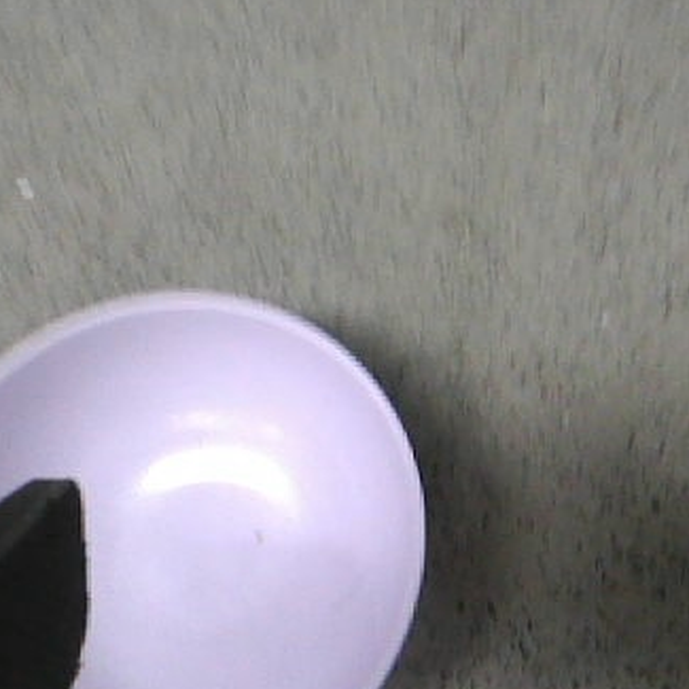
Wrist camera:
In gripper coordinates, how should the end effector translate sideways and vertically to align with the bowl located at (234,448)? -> Move the gripper 0.053 metres left and 0.085 metres down.
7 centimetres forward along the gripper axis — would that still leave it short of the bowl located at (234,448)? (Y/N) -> Y
